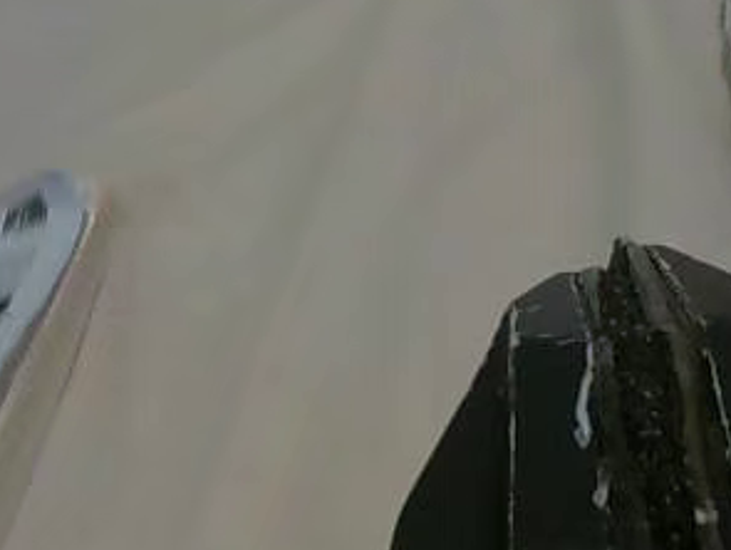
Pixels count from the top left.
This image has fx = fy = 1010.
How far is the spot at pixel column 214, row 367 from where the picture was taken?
0.322 m
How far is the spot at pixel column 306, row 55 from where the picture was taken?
0.443 m
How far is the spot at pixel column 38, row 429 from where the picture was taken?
0.326 m
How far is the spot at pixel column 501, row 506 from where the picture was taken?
0.068 m
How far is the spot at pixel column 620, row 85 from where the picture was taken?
0.354 m
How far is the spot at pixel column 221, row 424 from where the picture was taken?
0.306 m
